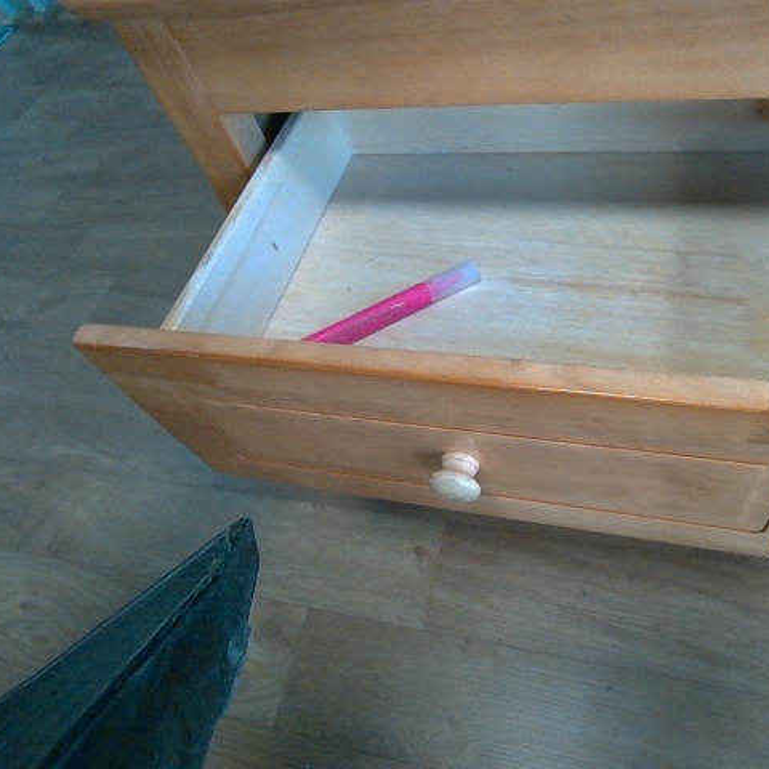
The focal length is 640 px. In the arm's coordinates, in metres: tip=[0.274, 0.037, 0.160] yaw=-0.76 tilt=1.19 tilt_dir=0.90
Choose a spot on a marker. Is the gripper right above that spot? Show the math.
Marker: at (391, 310)
Spot straight below the gripper: below the image
Offset right in the image ≈ -0.093 m
Offset up in the image ≈ 0.254 m
Image right, in the arm's axes = (cos(yaw), sin(yaw)) = (cos(-0.76), sin(-0.76)) = (0.725, -0.689)
Image up, in the arm's axes = (-sin(yaw), cos(yaw)) = (0.689, 0.725)
Move = offset right · image right + offset up · image up = -0.093 · (0.725, -0.689) + 0.254 · (0.689, 0.725) = (0.108, 0.248) m
Target = tip + move = (0.274, 0.037) + (0.108, 0.248) = (0.382, 0.285) m
Length of the move = √(0.108² + 0.248²) = 0.270 m
Lined up (within 0.02 m)? 0.270 ≥ 0.02, so no
